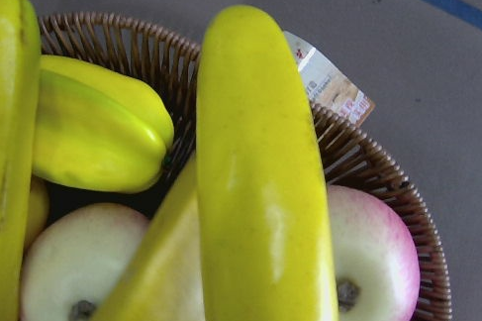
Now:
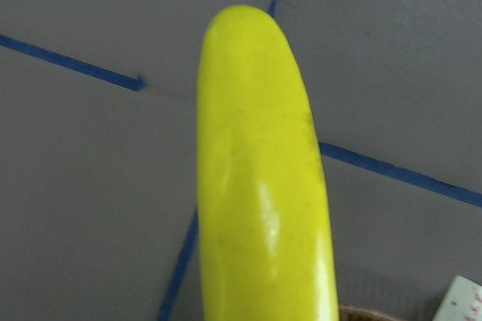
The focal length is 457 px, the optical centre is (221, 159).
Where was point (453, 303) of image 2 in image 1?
hidden
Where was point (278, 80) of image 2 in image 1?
moved
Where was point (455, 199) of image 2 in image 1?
out of view
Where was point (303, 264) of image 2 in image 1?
moved
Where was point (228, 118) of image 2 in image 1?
moved
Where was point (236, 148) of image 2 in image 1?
moved
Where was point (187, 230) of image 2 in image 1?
out of view
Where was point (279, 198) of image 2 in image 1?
moved
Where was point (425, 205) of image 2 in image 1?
out of view
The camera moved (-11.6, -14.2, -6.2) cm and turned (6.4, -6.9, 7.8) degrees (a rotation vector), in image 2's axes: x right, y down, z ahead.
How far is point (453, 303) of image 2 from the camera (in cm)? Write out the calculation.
Match in image 1: hidden, so can't triangulate
Estimated depth ≈ 33.8 cm
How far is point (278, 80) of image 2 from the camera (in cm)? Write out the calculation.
Match in image 1: it moved, so can't triangulate
Estimated depth ≈ 13.3 cm
